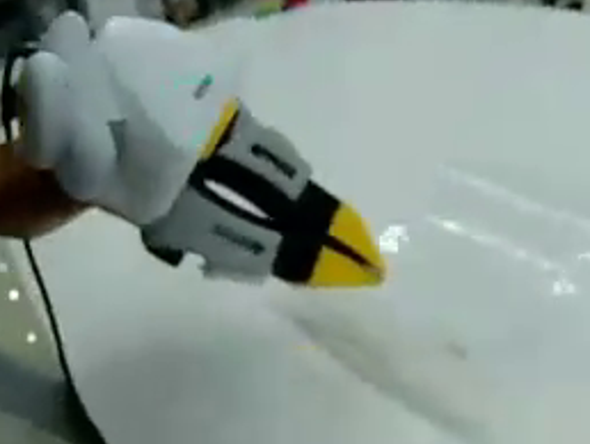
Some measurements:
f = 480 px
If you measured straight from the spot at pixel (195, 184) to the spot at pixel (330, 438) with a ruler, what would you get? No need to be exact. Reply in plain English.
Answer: They're about 14 centimeters apart.
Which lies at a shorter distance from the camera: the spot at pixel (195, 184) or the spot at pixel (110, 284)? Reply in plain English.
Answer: It looks like the spot at pixel (195, 184) is nearer.
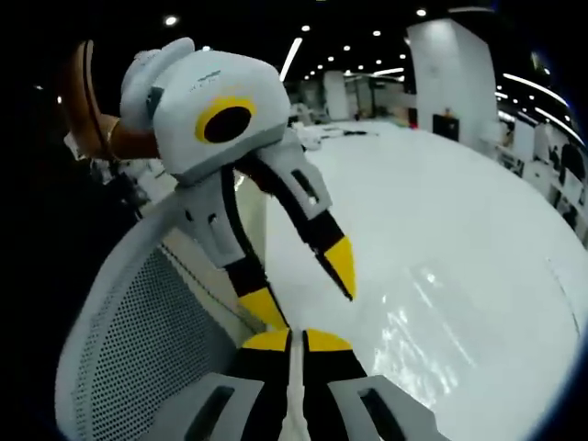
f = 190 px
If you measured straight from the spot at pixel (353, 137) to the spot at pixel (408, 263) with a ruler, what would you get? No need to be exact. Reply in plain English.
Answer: They're about 97 centimeters apart.
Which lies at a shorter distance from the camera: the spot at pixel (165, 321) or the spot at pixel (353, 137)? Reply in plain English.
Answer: It looks like the spot at pixel (165, 321) is nearer.
